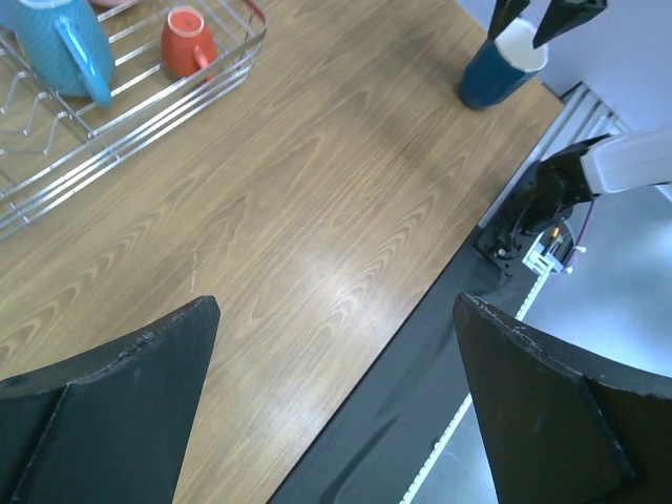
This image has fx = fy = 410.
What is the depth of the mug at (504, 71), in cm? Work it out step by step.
Physical size ≈ 7.8 cm
Edge pixels: (483, 45), (518, 88)
Apparent size = sqrt((518 - 483)^2 + (88 - 45)^2) = 55 px
Depth = focal length * physical size / apparent size = 410 * 7.8 / 55 = 58.1 cm
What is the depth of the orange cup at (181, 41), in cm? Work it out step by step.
Physical size ≈ 6.1 cm
Edge pixels: (162, 51), (208, 28)
Apparent size = sqrt((208 - 162)^2 + (51 - 28)^2) = 51 px
Depth = focal length * physical size / apparent size = 410 * 6.1 / 51 = 49.0 cm
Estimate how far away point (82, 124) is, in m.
0.455
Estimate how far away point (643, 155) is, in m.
0.413
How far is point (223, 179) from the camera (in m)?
0.504
